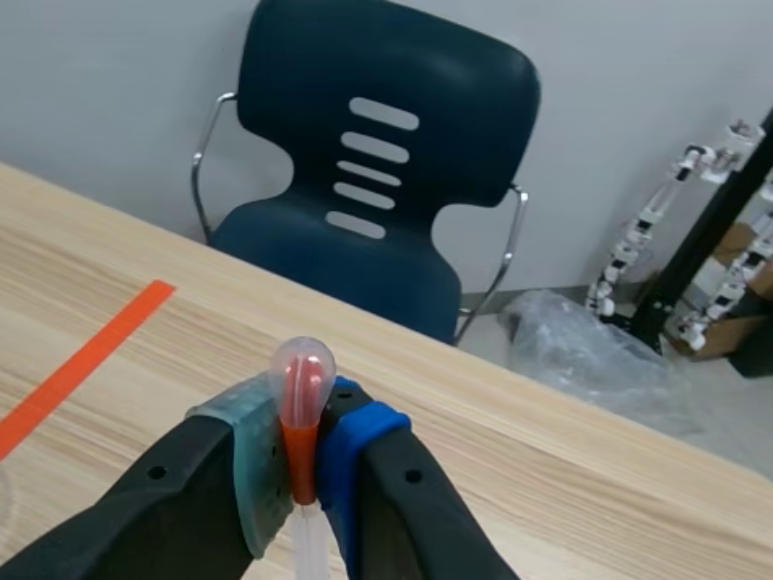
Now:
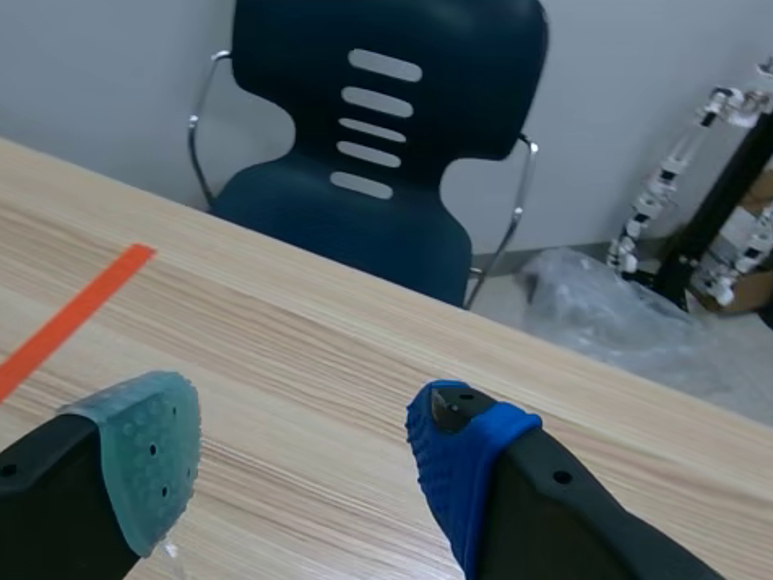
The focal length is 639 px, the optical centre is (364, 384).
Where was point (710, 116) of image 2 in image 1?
[684, 171]
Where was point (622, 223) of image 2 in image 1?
[601, 268]
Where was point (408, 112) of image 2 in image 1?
[404, 158]
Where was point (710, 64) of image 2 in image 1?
[684, 123]
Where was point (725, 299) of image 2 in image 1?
[697, 344]
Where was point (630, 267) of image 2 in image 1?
[608, 310]
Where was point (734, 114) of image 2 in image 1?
[707, 171]
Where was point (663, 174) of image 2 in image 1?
[639, 224]
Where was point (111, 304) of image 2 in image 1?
[134, 338]
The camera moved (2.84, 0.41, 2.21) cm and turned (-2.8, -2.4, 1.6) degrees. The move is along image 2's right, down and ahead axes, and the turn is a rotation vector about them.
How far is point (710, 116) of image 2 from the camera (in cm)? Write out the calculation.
Same point in image 1: (684, 171)
Lens distortion: small
Corrected for the turn = (684, 171) rotated by (2.8, 2.4, -1.6) degrees = (718, 121)
Parallax in x = 718 - 710 = 8 px, too small to triangulate
Estimated depth ≈ 136.5 cm
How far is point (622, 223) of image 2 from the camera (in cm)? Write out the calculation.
Same point in image 1: (601, 268)
Lens distortion: small
Corrected for the turn = (601, 268) rotated by (2.8, 2.4, -1.6) degrees = (631, 226)
Parallax in x = 631 - 622 = 9 px, too small to triangulate
Estimated depth ≈ 171.2 cm
